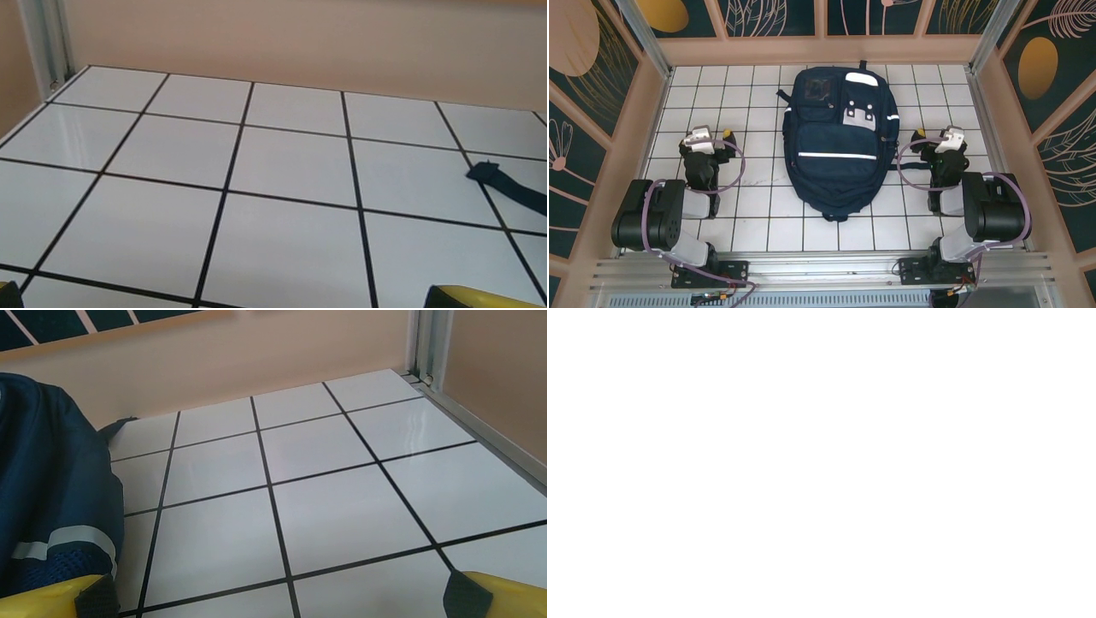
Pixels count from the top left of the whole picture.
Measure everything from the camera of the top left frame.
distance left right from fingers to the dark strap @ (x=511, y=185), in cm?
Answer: 23 cm right.
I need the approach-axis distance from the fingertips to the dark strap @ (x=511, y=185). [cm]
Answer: Approx. 21 cm.
